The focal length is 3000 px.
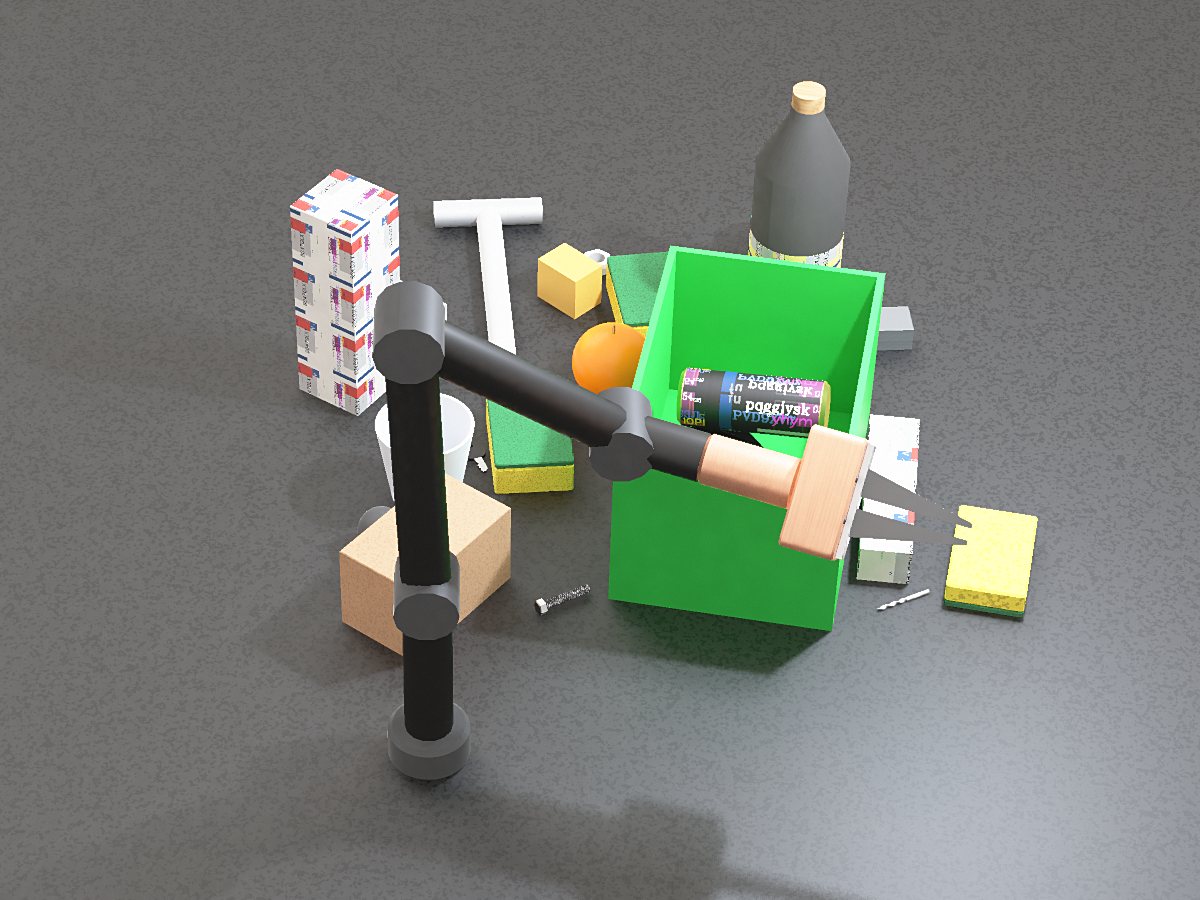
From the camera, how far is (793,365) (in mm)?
2836

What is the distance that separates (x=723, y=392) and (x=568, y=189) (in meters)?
0.508

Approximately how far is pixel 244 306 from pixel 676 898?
0.855m

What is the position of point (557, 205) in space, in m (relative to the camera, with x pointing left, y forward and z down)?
(0.044, 3.104, -0.253)

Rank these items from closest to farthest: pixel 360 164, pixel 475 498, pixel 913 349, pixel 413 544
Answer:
pixel 413 544 < pixel 475 498 < pixel 913 349 < pixel 360 164

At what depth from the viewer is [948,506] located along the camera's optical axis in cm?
277.1

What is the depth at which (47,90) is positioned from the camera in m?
3.235

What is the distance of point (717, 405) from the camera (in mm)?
2691

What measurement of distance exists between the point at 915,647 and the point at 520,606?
0.350m

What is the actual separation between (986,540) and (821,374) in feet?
0.814

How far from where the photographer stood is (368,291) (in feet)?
9.083

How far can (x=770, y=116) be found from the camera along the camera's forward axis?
323.4 centimetres

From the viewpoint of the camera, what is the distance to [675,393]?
2878mm

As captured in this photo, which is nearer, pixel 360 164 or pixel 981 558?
pixel 981 558

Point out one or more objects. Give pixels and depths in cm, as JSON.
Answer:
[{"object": "can", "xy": [752, 402], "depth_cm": 268.5}, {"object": "bolt", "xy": [559, 599], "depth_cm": 265.2}]

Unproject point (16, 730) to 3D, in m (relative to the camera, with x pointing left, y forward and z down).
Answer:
(0.492, 2.529, 0.236)

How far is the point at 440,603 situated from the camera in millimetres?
2368
